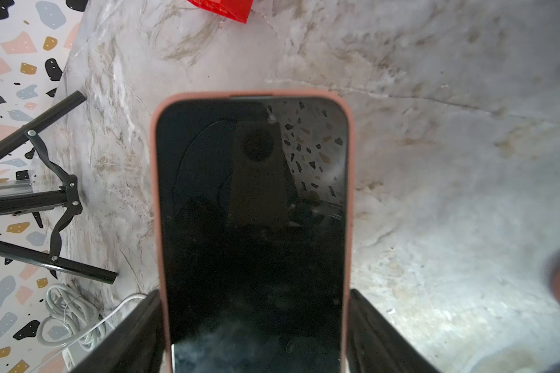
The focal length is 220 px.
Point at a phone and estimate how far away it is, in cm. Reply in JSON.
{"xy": [276, 215], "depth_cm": 8.0}
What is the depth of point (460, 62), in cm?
11.3
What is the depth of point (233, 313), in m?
0.084
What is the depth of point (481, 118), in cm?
11.1
